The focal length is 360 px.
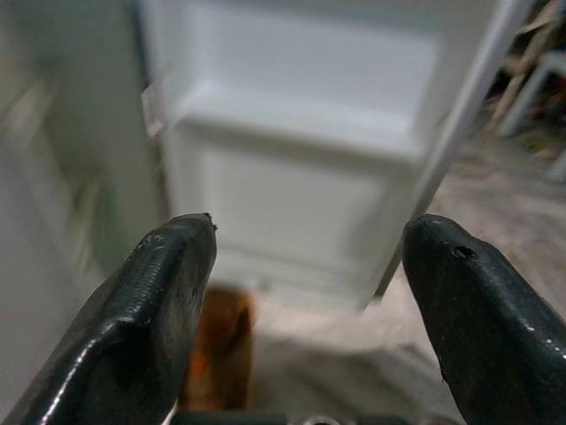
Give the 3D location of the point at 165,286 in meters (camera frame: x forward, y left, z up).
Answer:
(0.066, 0.022, -0.013)

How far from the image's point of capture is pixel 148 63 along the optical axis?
489 millimetres

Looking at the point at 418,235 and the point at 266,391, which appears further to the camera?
the point at 266,391

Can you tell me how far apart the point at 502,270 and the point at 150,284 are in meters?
0.065

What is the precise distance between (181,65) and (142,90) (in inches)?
2.69

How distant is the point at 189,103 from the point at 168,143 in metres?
0.077

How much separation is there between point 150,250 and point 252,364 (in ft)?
2.917

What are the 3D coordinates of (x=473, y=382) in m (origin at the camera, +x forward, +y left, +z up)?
(0.070, -0.036, -0.033)

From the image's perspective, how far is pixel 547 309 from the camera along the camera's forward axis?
0.061 meters

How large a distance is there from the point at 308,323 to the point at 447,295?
0.925 metres

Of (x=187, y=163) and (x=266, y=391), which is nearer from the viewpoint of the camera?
(x=187, y=163)

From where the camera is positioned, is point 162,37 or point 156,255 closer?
point 156,255

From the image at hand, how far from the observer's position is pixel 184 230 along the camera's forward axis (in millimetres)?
81

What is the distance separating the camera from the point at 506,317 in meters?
0.061

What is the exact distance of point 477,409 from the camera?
0.069 metres

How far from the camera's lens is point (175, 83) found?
1.634 feet

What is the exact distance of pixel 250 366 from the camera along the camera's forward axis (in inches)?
34.57

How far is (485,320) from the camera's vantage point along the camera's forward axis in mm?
66

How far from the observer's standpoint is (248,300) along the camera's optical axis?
0.899 metres

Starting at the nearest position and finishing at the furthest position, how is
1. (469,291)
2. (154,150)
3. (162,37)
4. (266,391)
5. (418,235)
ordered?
(469,291) → (418,235) → (162,37) → (154,150) → (266,391)

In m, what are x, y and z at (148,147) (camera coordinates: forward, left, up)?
(0.573, 0.219, 0.103)

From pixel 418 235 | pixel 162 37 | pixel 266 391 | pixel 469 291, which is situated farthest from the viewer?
pixel 266 391

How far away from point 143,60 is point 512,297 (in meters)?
0.530
